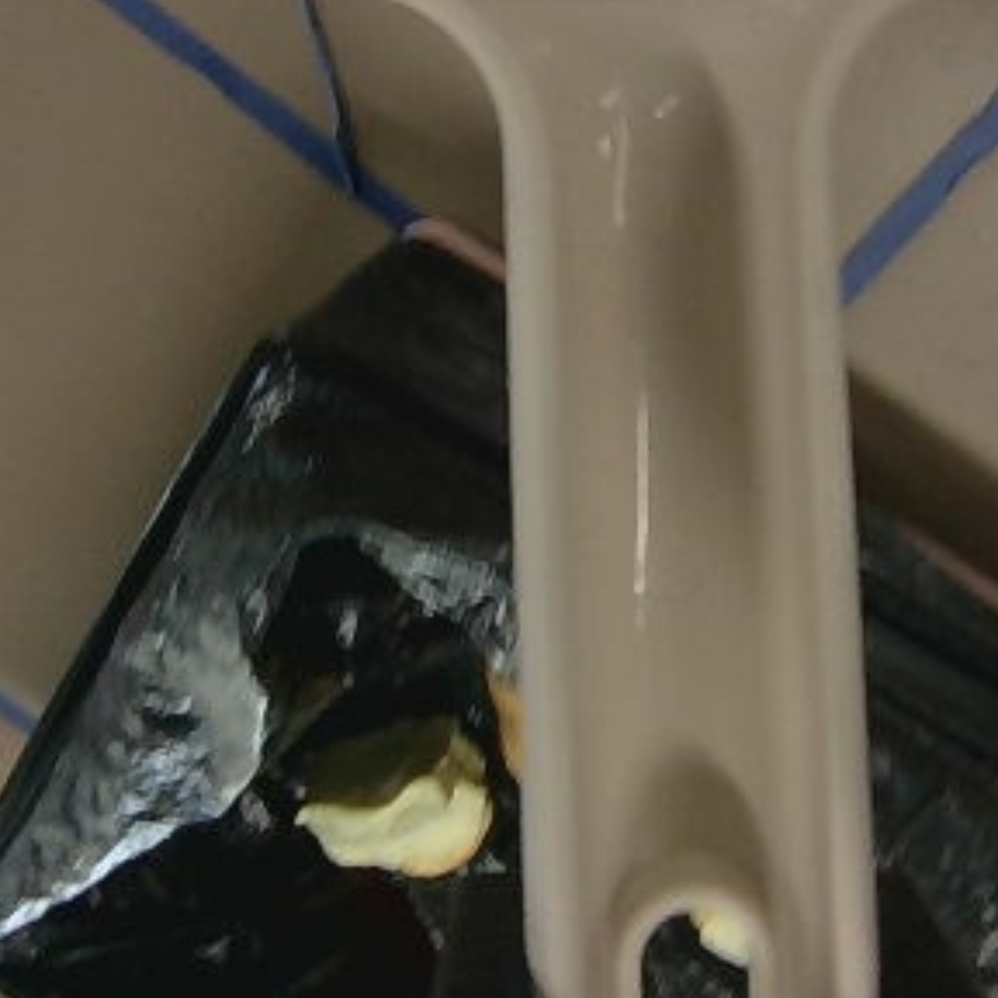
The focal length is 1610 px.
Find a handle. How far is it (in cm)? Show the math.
Location: (684, 552)
Edge pixels: (520, 625), (853, 610)
Span in the image = sqrt((853 - 520)^2 + (625 - 610)^2) = 333 px
Actual span: about 3.0 cm
Distance from the camera = focal length * actual span / span in the image = 1610 * 3.0 / 333 = 14.5 cm
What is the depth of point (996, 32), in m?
0.377
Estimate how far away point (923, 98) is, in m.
0.386
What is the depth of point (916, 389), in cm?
41.3
